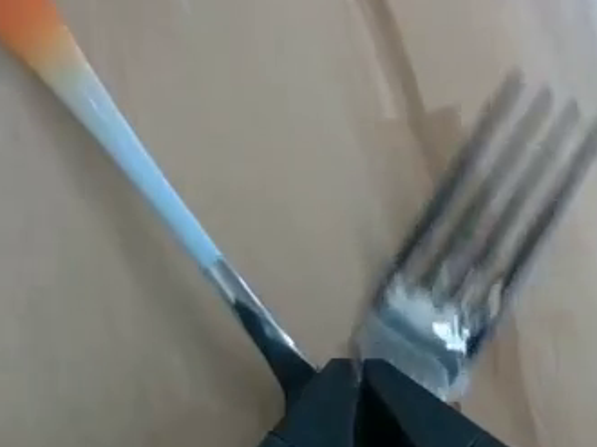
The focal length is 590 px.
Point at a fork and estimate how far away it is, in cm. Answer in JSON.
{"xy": [489, 194], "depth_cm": 13.1}
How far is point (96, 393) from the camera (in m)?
0.114
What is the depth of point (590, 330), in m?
0.129
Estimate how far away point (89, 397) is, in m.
0.114
